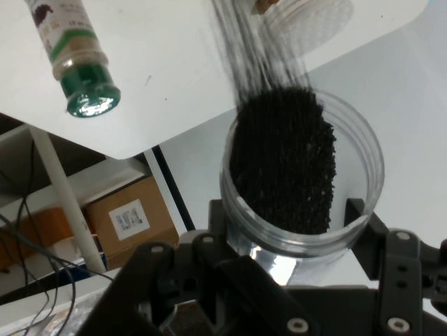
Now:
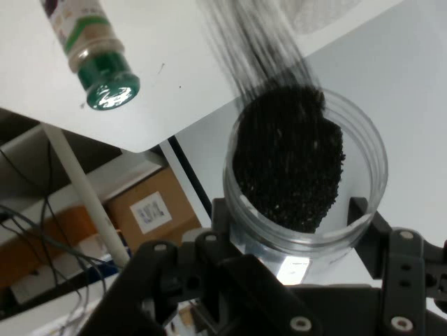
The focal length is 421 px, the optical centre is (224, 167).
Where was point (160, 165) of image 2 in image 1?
[143, 173]
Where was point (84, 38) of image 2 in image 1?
[69, 49]
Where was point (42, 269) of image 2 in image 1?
[13, 268]
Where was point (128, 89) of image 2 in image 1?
[108, 99]
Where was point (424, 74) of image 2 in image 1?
[404, 106]
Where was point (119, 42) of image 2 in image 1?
[103, 55]
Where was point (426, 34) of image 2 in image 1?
[408, 68]
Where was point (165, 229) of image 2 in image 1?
[142, 237]
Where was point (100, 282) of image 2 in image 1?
[70, 285]
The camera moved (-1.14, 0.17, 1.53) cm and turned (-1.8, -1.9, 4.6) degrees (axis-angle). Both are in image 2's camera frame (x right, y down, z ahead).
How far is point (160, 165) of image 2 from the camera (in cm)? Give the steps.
In image 1: (143, 173)
Lens distortion: small
Corrected for the turn = (143, 173) rotated by (1.8, 1.9, -4.6) degrees = (158, 166)
Disparity in x = 158 - 160 = -2 px, too small to triangulate
Depth ≈ 123.0 cm
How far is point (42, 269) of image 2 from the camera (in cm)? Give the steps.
In image 1: (13, 268)
Lens distortion: small
Corrected for the turn = (13, 268) rotated by (1.8, 1.9, -4.6) degrees = (40, 268)
Disparity in x = 40 - 42 = -2 px, too small to triangulate
Depth ≈ 118.8 cm
